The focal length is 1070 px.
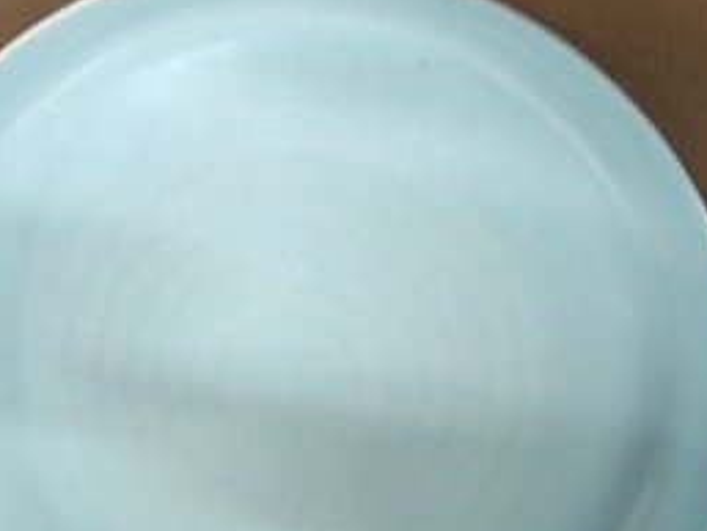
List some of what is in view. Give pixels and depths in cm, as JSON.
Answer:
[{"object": "light blue plate", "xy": [287, 279], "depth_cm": 22.9}]

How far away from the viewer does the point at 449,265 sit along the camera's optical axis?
0.23 meters

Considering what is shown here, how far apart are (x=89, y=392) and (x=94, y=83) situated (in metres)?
0.07

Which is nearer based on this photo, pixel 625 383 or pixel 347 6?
pixel 347 6

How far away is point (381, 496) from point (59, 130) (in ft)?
0.35

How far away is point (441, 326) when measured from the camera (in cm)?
23.0

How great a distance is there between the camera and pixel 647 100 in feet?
0.72

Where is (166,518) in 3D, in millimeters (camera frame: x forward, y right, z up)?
(244, -44, -59)

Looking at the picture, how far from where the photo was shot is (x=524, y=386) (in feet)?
0.76

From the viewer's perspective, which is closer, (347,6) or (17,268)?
(347,6)

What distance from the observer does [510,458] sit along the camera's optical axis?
9.32 inches

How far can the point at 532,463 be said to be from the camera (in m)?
0.24

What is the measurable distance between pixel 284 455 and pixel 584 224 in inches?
3.24

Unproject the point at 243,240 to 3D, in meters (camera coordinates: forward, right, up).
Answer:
(0.227, -0.024, 0.005)

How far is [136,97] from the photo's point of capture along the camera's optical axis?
218mm

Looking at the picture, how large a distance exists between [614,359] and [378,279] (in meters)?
0.05

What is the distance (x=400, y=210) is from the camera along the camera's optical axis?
0.22m
